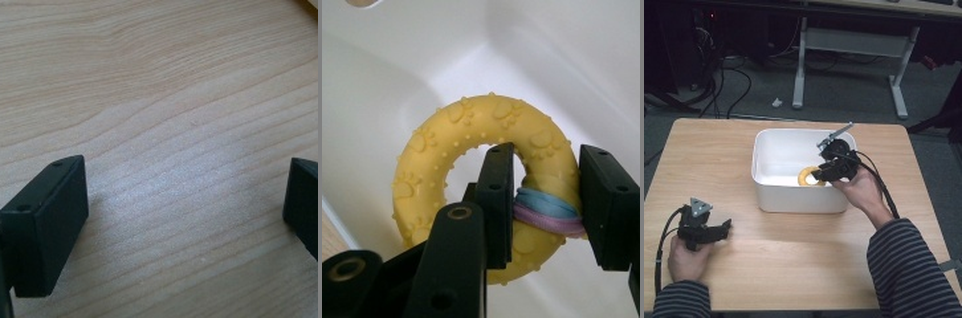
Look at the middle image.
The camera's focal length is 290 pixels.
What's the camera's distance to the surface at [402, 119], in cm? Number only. 25.1
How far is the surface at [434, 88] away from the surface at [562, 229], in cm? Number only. 20.1
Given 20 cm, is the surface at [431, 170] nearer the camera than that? Yes.
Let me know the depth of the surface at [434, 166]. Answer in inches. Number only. 4.1
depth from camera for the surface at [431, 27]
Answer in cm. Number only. 22.3
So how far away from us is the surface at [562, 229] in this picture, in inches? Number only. 3.5
